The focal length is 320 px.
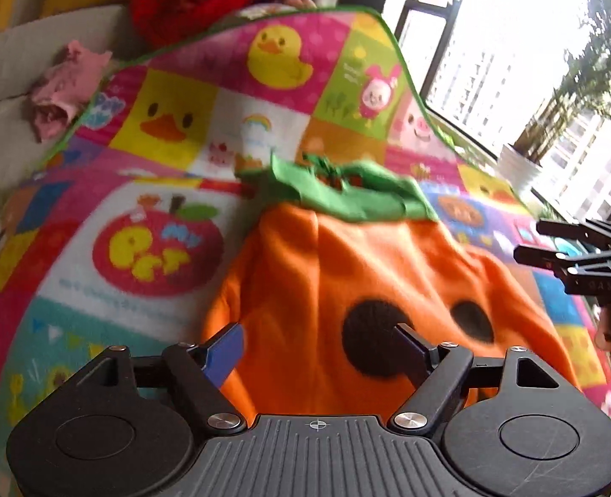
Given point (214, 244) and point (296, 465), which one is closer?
point (296, 465)

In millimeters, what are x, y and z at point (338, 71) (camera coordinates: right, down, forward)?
(59, -337, 533)

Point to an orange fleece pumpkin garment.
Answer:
(307,269)

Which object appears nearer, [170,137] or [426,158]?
[170,137]

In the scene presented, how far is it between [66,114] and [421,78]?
3.049 meters

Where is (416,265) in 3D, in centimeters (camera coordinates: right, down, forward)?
(9.7, 1.5, 26.3)

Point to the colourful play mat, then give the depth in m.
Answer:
[167,112], 0.565 m

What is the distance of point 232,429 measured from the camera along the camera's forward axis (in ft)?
0.194

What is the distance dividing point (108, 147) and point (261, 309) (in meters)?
0.541

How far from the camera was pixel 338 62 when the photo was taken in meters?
0.521

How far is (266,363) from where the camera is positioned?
0.640 feet

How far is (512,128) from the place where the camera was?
6.534 feet

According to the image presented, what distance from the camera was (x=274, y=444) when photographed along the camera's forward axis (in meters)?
0.054

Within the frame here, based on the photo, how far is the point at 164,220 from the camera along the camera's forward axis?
30.8cm

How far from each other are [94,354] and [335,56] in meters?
0.584

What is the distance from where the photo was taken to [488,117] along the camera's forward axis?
2.178 metres

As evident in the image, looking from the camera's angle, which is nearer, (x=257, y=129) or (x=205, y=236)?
(x=205, y=236)

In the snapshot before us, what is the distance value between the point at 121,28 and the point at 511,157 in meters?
1.985

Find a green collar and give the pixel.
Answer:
(358, 192)

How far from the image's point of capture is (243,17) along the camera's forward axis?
61.3 cm
